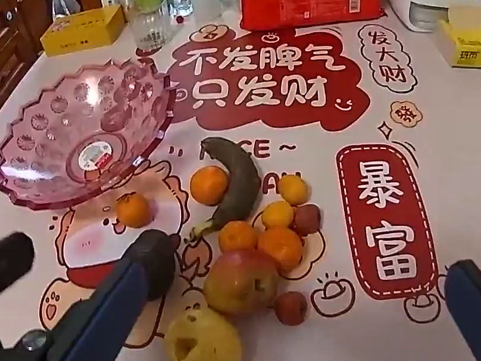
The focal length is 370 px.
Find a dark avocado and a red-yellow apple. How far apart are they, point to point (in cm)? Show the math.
Dark avocado: pixel (158, 260), depth ~ 32.0 cm
Red-yellow apple: pixel (241, 283), depth ~ 29.2 cm
Difference across the image ~ 8.6 cm
Depth difference = 32.0 - 29.2 = 2.8 cm
Distance = sqrt(difference across the image**2 + depth difference**2) = sqrt(8.6**2 + 2.8**2) = 9.0 cm
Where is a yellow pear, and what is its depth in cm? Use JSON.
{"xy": [203, 346], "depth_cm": 25.5}
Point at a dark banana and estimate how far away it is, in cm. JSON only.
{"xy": [239, 182], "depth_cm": 40.2}
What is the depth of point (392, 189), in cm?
43.0
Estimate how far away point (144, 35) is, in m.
0.629
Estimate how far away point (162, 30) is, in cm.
63.6
